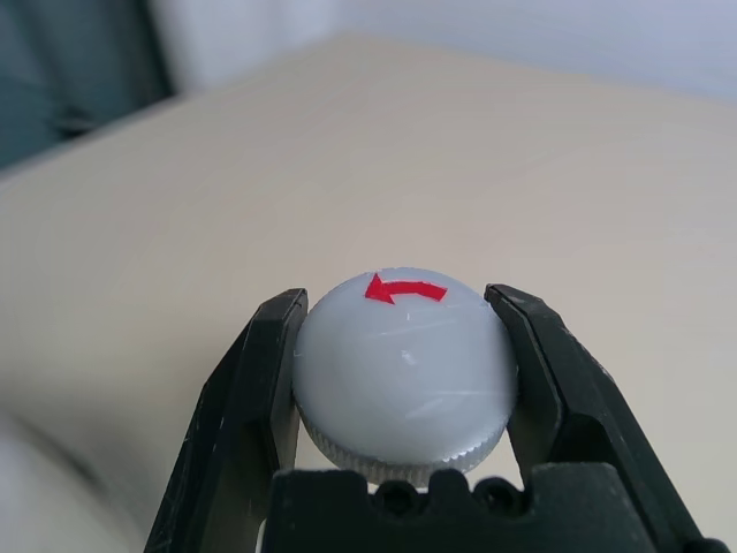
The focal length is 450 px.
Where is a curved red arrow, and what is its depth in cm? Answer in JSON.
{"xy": [405, 288], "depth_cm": 11.5}
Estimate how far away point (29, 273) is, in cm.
48.9
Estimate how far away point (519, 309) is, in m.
0.106
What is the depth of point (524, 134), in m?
0.698
